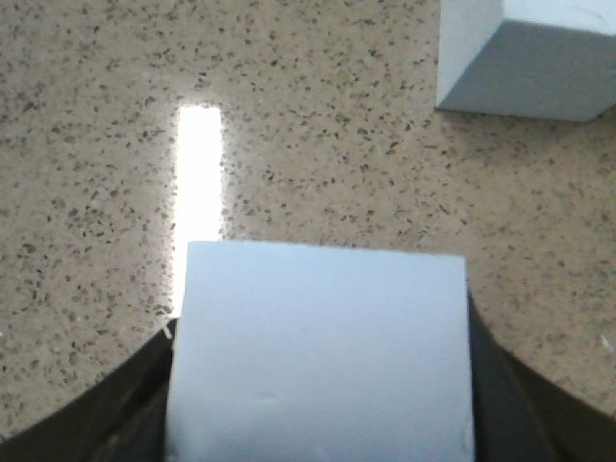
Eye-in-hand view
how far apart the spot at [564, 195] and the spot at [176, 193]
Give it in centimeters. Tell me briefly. Approximately 14.7 centimetres.
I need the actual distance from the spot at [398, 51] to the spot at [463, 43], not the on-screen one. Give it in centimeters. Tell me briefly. ~3.5 centimetres
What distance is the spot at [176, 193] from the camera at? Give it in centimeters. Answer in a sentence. Its depth is about 17.4 centimetres.
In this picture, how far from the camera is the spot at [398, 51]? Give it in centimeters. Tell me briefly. Roughly 19.0 centimetres from the viewpoint.
